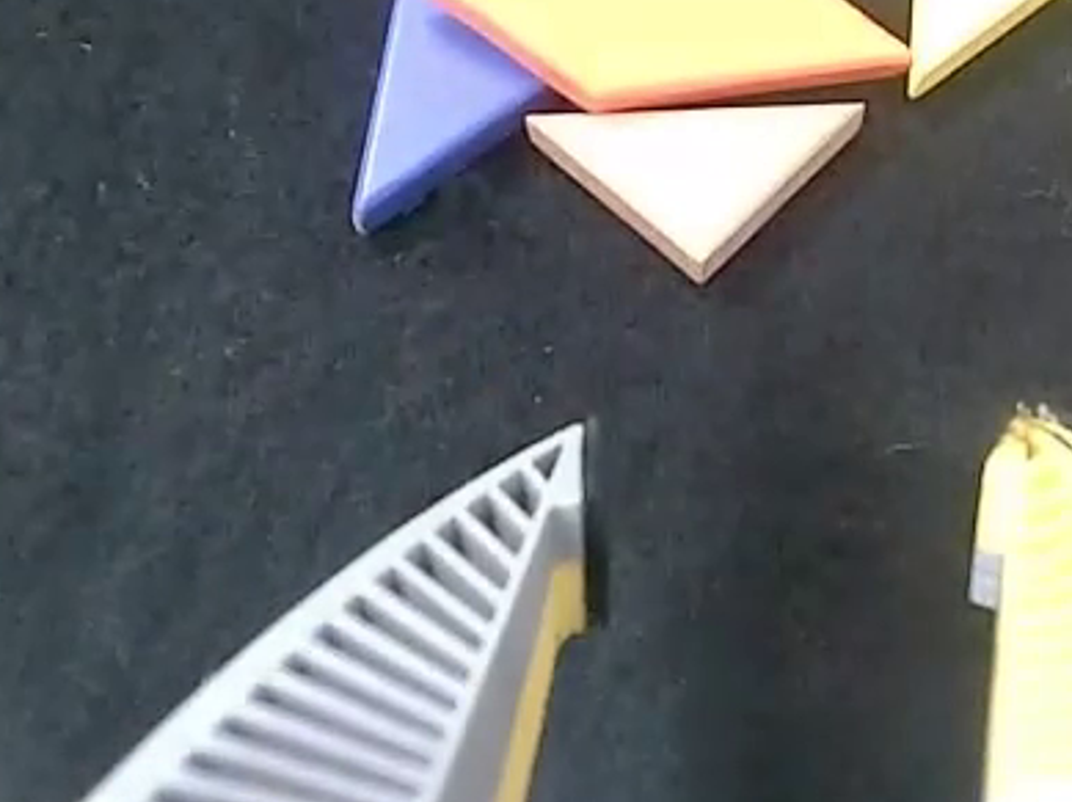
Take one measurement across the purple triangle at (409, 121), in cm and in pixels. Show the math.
Actual size ≈ 3.0 cm
Opposite edges: (353, 197), (475, 34)
Size in the image = √((475 − 353)² + (197 − 34)²) = 204 px
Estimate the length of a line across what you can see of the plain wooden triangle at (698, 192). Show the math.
Actual size ≈ 2.5 cm
Opposite edges: (695, 108), (702, 281)
Size in the image = √((702 − 695)² + (281 − 108)²) = 173 px
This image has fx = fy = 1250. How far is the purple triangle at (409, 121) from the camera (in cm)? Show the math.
Distance from the camera = focal length × actual size ÷ size in the image = 1250 × 3.0 ÷ 204 = 18.4 cm
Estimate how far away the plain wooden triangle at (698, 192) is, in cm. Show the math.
Distance from the camera = focal length × actual size ÷ size in the image = 1250 × 2.5 ÷ 173 = 18.1 cm
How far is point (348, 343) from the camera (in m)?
0.17
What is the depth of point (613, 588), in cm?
16.0
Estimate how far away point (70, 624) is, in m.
0.16
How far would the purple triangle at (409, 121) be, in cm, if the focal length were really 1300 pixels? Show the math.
Distance from the camera = focal length × actual size ÷ size in the image = 1300 × 3.0 ÷ 204 = 19.1 cm
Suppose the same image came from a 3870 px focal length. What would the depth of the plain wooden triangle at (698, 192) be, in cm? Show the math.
Distance from the camera = focal length × actual size ÷ size in the image = 3870 × 2.5 ÷ 173 = 55.9 cm
